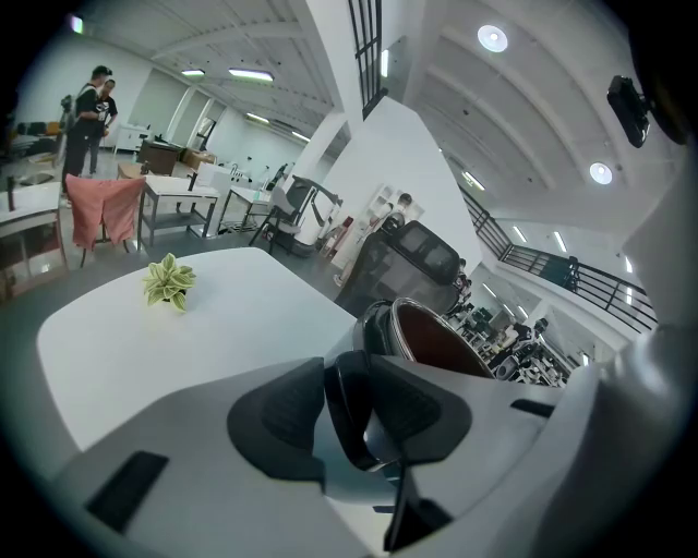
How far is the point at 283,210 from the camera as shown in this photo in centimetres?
199.6

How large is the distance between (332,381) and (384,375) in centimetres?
3.7

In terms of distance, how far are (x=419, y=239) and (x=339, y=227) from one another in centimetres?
257.4

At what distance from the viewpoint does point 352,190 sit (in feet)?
10.497

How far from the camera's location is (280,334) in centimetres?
31.9

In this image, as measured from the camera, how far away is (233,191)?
74.29 inches

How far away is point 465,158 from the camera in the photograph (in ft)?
15.107

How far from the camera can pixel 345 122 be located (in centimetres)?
233.9

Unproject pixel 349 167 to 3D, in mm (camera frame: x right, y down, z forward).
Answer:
(66, -2248, 3110)

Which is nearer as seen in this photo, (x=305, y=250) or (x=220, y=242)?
(x=220, y=242)

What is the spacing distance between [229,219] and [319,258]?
6.248 ft

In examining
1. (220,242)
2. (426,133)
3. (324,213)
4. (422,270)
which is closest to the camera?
(422,270)

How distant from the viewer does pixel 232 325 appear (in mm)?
267

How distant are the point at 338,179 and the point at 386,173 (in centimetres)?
99.9

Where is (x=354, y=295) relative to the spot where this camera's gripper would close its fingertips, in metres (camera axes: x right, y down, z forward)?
(0.033, 0.049, 0.665)

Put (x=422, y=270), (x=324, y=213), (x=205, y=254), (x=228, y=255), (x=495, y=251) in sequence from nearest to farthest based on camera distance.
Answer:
(x=205, y=254), (x=228, y=255), (x=422, y=270), (x=324, y=213), (x=495, y=251)

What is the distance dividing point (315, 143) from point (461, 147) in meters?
5.503

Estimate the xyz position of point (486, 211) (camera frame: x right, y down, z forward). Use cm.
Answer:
(447.5, -199.3, 414.8)

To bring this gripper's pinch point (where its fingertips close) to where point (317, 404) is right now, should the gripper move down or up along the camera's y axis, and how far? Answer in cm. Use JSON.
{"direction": "down", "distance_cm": 3.7}

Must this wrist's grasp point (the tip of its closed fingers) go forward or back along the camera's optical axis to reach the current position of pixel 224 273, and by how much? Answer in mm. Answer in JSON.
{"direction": "forward", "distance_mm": 245}

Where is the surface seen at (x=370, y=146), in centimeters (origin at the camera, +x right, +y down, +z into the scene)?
(49.9, -267.8, 293.5)

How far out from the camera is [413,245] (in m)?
0.723

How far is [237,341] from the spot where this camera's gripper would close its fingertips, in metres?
0.251

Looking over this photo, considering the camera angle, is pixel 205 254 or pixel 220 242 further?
pixel 220 242

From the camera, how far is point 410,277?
750 millimetres

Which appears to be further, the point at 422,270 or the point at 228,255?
the point at 422,270

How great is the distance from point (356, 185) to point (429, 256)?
3018 mm
